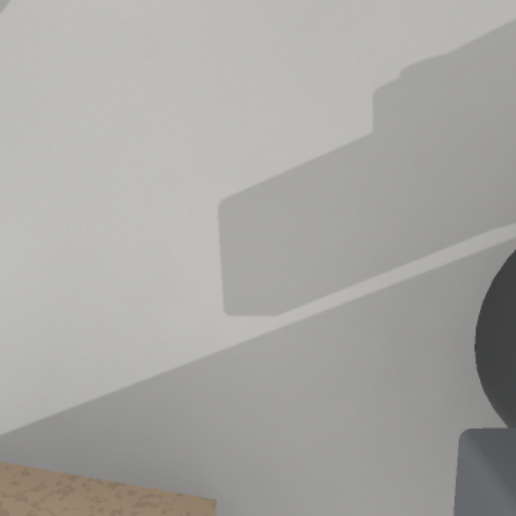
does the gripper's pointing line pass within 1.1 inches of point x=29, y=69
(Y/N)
N
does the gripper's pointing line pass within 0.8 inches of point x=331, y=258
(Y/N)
N
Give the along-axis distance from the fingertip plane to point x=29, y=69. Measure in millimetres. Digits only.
39
